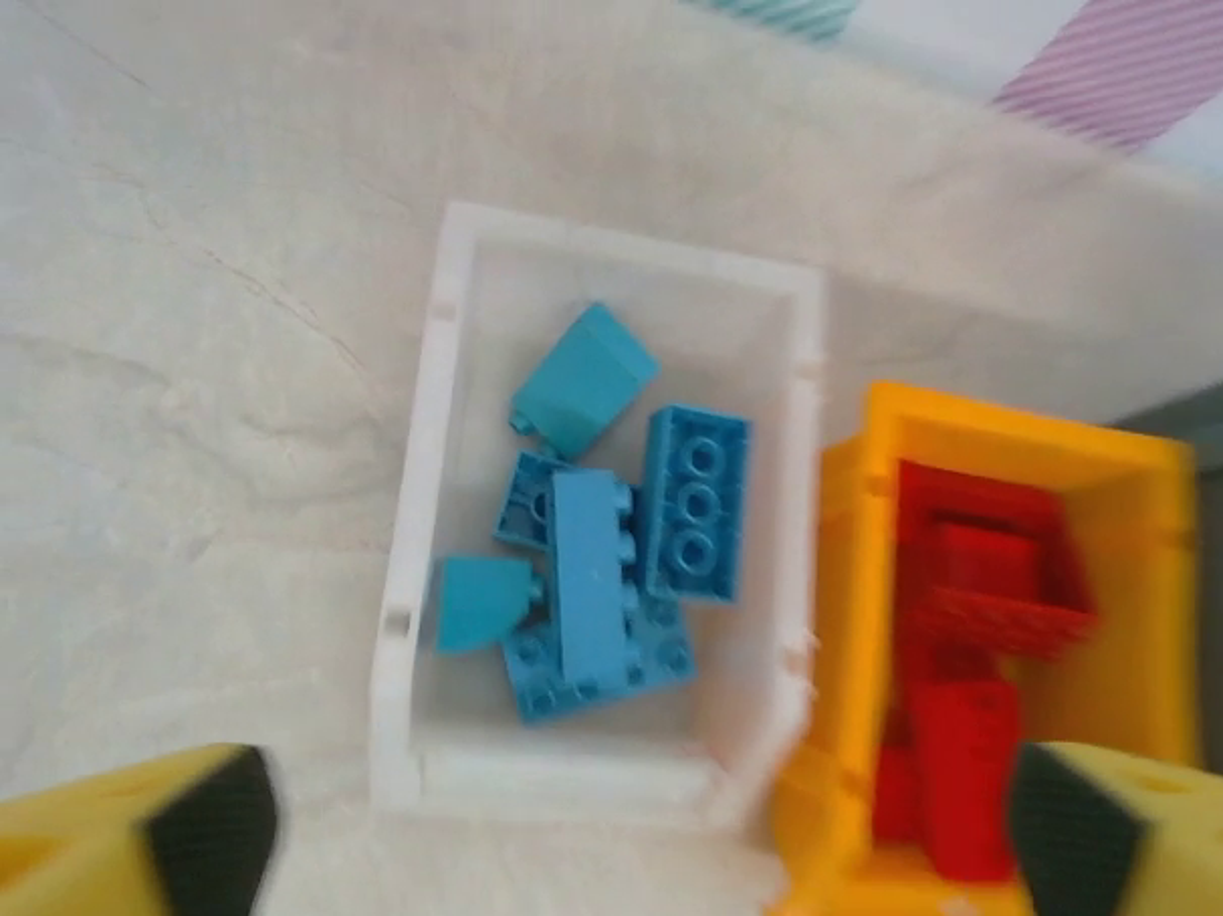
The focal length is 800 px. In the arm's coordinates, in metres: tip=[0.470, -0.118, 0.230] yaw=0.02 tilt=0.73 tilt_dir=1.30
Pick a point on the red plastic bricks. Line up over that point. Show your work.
Red plastic bricks: at (969, 606)
Where the gripper would land: (500, 716)
Error right in the image ≈ 0.153 m
Error up in the image ≈ 0.035 m
Image right, in the arm's axes = (cos(yaw), sin(yaw)) = (cos(0.02), sin(0.02)) = (1.000, 0.020)
Image up, in the arm's axes = (-sin(yaw), cos(yaw)) = (-0.020, 1.000)
Move = error right × image right + error up × image up = 0.153 × (1.000, 0.020) + 0.035 × (-0.020, 1.000) = (0.152, 0.038) m
Goal = tip + move = (0.470, -0.118) + (0.152, 0.038) = (0.622, -0.080) m
Distance to move = √(0.152² + 0.038²) = 0.157 m
Lined up already (within 0.02 m)? 0.157 ≥ 0.02, so no
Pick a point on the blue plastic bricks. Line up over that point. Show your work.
Blue plastic bricks: at (606, 555)
Where the gripper would land: (500, 716)
Error right in the image ≈ 0.026 m
Error up in the image ≈ 0.049 m
Image right, in the arm's axes = (cos(yaw), sin(yaw)) = (cos(0.02), sin(0.02)) = (1.000, 0.020)
Image up, in the arm's axes = (-sin(yaw), cos(yaw)) = (-0.020, 1.000)
Move = error right × image right + error up × image up = 0.026 × (1.000, 0.020) + 0.049 × (-0.020, 1.000) = (0.025, 0.050) m
Goal = tip + move = (0.470, -0.118) + (0.025, 0.050) = (0.495, -0.068) m
Distance to move = √(0.025² + 0.050²) = 0.056 m
Lined up already (within 0.02 m)? 0.056 ≥ 0.02, so no
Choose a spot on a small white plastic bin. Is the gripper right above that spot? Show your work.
Small white plastic bin: at (414, 606)
Where the gripper would land: (500, 716)
Error right in the image ≈ -0.030 m
Error up in the image ≈ 0.032 m
Image right, in the arm's axes = (cos(yaw), sin(yaw)) = (cos(0.02), sin(0.02)) = (1.000, 0.020)
Image up, in the arm's axes = (-sin(yaw), cos(yaw)) = (-0.020, 1.000)
Move = error right × image right + error up × image up = -0.030 × (1.000, 0.020) + 0.032 × (-0.020, 1.000) = (-0.031, 0.031) m
Goal = tip + move = (0.470, -0.118) + (-0.031, 0.031) = (0.439, -0.087) m
Distance to move = √((-0.031)² + 0.031²) = 0.044 m
Lined up (within 0.02 m)? 0.044 ≥ 0.02, so no
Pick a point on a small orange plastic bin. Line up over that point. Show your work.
Small orange plastic bin: at (838, 666)
Where the gripper would land: (500, 716)
Error right in the image ≈ 0.094 m
Error up in the image ≈ 0.015 m
Image right, in the arm's axes = (cos(yaw), sin(yaw)) = (cos(0.02), sin(0.02)) = (1.000, 0.020)
Image up, in the arm's axes = (-sin(yaw), cos(yaw)) = (-0.020, 1.000)
Move = error right × image right + error up × image up = 0.094 × (1.000, 0.020) + 0.015 × (-0.020, 1.000) = (0.094, 0.017) m
Goal = tip + move = (0.470, -0.118) + (0.094, 0.017) = (0.564, -0.101) m
Distance to move = √(0.094² + 0.017²) = 0.096 m
Lined up already (within 0.02 m)? 0.096 ≥ 0.02, so no
